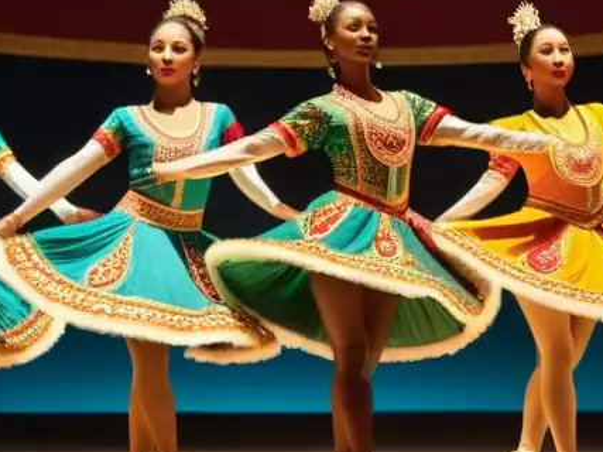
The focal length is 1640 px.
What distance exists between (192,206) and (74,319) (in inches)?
21.4

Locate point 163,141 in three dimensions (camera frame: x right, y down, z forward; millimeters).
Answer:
(-353, -215, 4184)

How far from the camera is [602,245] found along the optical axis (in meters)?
4.03

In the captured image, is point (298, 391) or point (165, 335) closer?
point (165, 335)

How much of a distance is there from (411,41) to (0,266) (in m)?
4.71

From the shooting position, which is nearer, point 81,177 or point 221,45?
point 81,177

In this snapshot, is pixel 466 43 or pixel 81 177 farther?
pixel 466 43

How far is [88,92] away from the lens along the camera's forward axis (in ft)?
28.8

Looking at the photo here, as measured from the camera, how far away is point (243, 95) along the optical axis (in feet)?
29.2

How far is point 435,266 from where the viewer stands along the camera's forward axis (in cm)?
386

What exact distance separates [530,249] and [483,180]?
35cm

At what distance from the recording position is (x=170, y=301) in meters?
3.92

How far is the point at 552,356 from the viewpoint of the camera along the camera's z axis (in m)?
4.04

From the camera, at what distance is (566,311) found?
3.85 meters

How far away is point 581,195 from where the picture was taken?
13.4ft

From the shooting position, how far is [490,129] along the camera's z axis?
157 inches

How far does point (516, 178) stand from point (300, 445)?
2.39 metres

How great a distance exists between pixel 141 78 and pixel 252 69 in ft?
1.95

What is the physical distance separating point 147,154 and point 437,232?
0.78 metres

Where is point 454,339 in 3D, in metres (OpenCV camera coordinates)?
(0.38, 0.28, 4.07)

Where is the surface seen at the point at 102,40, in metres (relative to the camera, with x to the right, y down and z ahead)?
(-1.00, -0.94, 8.24)
